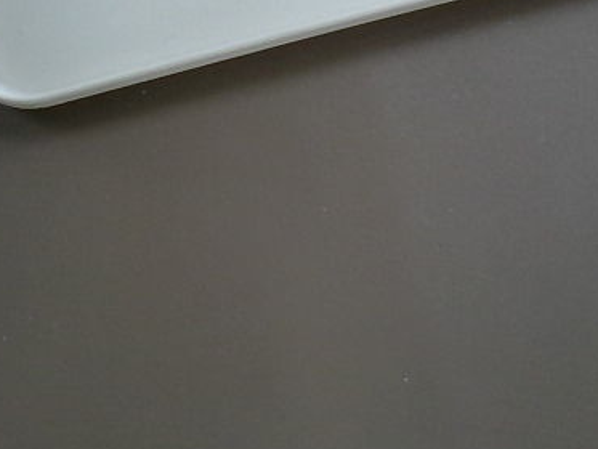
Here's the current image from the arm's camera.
lens-to-spot at x=231, y=228 distance (mm): 280
depth to the spot at x=210, y=420 (mm): 261
camera-to-spot at x=321, y=58 distance (mm): 298
the spot at x=241, y=323 z distance from camera (mm): 271
